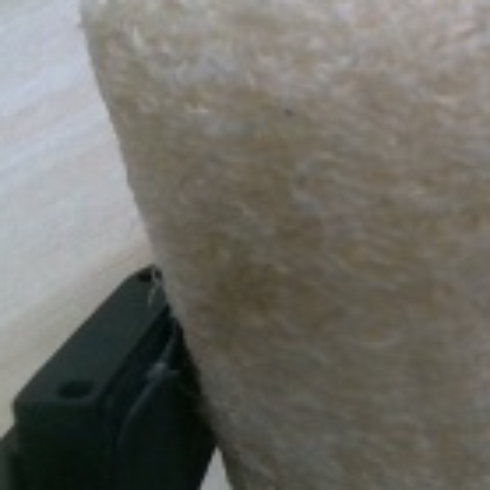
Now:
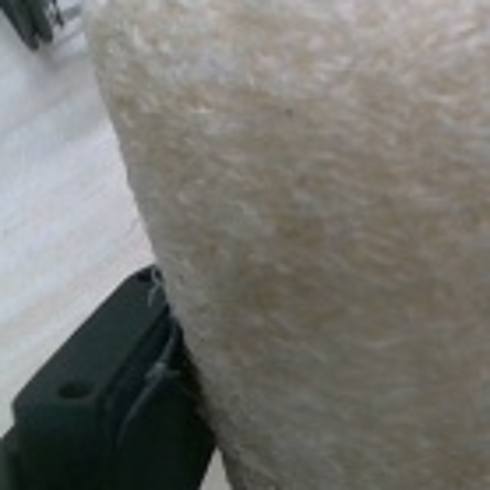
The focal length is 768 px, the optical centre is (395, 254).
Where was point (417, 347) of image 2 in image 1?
moved
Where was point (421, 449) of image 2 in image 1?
moved
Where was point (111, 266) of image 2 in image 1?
hidden
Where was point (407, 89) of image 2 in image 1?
moved
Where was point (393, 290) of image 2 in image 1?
moved
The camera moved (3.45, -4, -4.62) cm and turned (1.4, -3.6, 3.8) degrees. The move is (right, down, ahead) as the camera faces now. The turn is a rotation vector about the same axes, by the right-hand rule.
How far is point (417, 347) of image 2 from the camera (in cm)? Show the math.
Same point in image 1: it moved, so can't triangulate
Estimated depth ≈ 6.1 cm
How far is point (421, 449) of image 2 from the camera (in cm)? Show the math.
Same point in image 1: it moved, so can't triangulate
Estimated depth ≈ 6.6 cm
